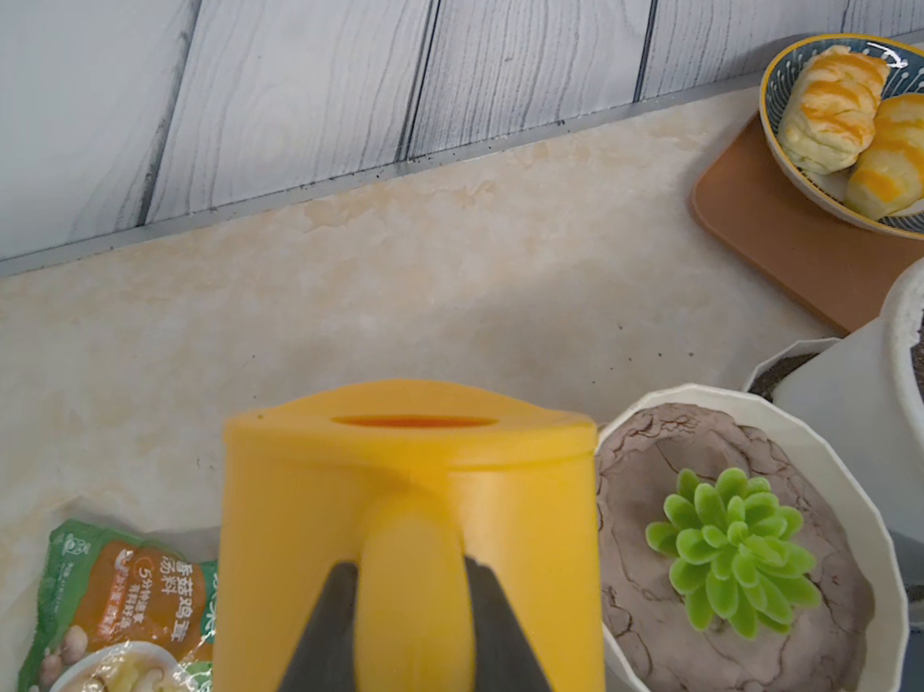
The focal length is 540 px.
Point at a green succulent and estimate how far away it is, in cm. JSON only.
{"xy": [736, 573], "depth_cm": 22.6}
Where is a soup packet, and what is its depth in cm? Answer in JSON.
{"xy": [119, 664], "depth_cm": 30.7}
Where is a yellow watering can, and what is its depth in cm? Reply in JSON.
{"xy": [422, 600], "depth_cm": 6.5}
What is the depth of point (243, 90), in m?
0.38
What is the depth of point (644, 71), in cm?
48.2
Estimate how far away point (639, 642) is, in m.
0.23
